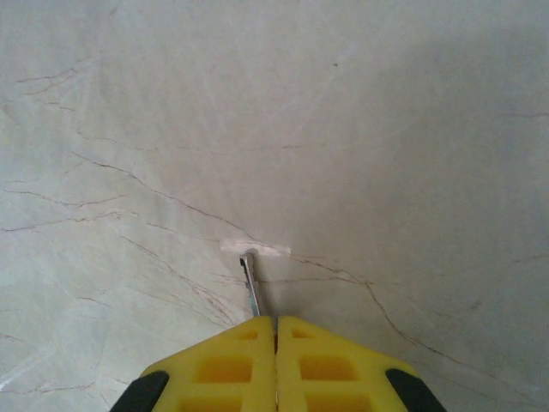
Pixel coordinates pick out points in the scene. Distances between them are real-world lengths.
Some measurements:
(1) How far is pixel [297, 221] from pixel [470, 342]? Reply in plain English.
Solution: About 1.9 inches apart.
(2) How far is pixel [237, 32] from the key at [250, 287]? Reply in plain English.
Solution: About 2.6 inches apart.
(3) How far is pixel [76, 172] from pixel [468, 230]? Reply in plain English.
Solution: About 4.7 inches apart.
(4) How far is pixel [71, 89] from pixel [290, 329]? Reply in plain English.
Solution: About 3.9 inches apart.
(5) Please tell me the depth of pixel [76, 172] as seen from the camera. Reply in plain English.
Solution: Around 4.6 inches.
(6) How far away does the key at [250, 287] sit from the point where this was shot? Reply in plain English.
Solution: I'd say 3.8 inches.
